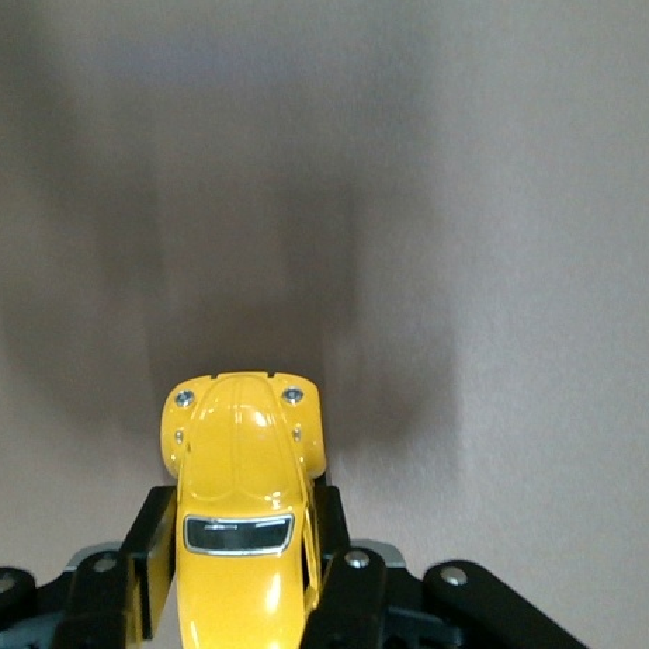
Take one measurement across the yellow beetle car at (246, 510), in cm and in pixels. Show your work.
Physical span ≈ 3.3 cm
Edge pixels: (177, 510), (313, 510)
Span in the image = 313 − 177 = 136 px
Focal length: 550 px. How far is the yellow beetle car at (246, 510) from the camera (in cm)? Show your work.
Distance = focal length × physical span ÷ span in the image = 550 × 3.3 ÷ 136 = 13.3 cm
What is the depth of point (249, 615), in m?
0.124
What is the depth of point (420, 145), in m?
0.154
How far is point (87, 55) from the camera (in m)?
0.159
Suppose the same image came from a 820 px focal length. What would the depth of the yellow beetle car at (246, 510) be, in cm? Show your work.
Distance = focal length × physical span ÷ span in the image = 820 × 3.3 ÷ 136 = 19.9 cm
